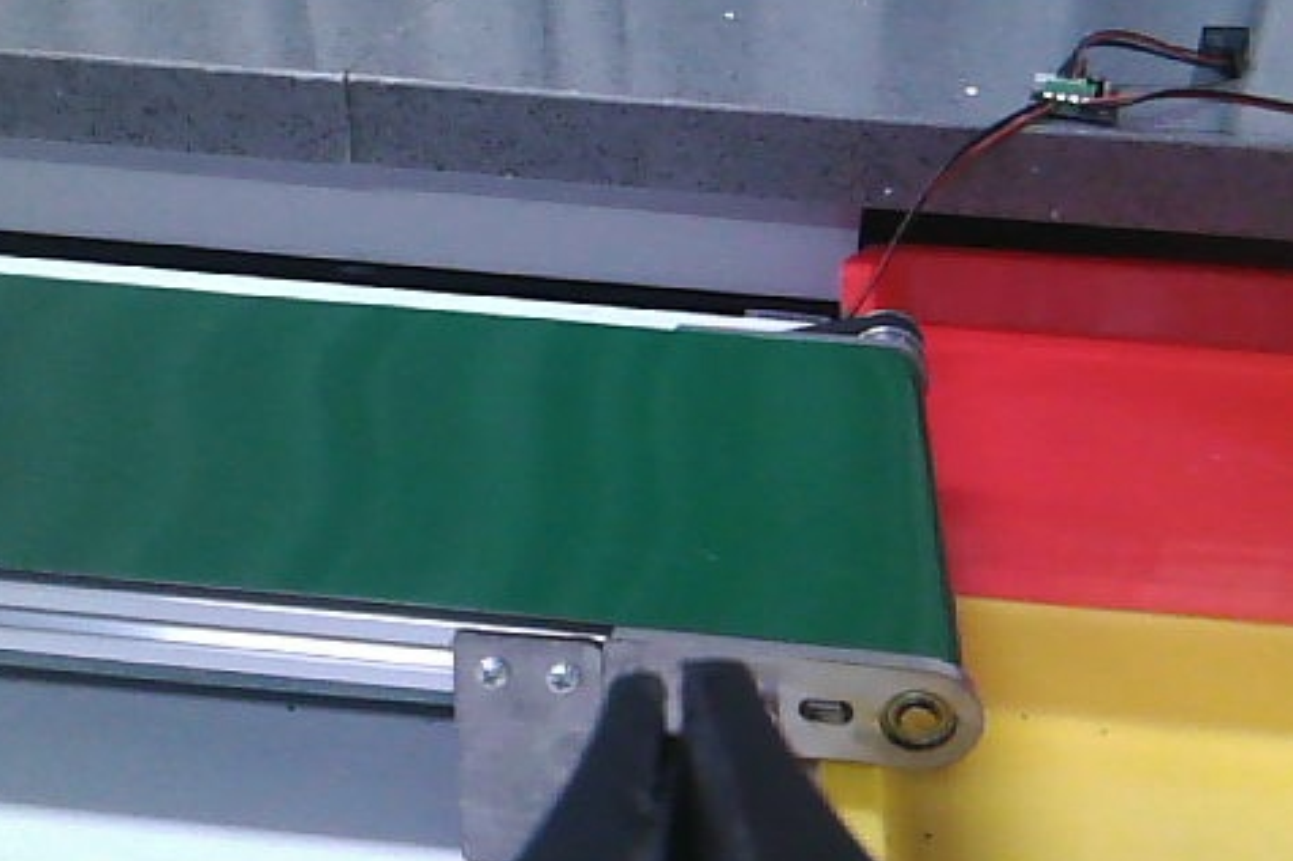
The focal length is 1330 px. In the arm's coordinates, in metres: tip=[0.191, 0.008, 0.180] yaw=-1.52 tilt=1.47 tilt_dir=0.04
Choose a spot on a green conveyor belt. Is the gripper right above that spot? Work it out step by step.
Green conveyor belt: at (721, 482)
Where the gripper would land: below the image
Error right in the image ≈ 0.012 m
Error up in the image ≈ 0.211 m
Image right, in the arm's axes = (cos(yaw), sin(yaw)) = (cos(-1.52), sin(-1.52)) = (0.051, -0.999)
Image up, in the arm's axes = (-sin(yaw), cos(yaw)) = (0.999, 0.051)
Move = error right * image right + error up * image up = 0.012 * (0.051, -0.999) + 0.211 * (0.999, 0.051) = (0.211, -0.001) m
Target = tip + move = (0.191, 0.008) + (0.211, -0.001) = (0.402, 0.007) m
Distance to move = sqrt(0.211^2 + (-0.001)^2) = 0.211 m
Lined up (within 0.02 m)? 0.211 >= 0.02, so no
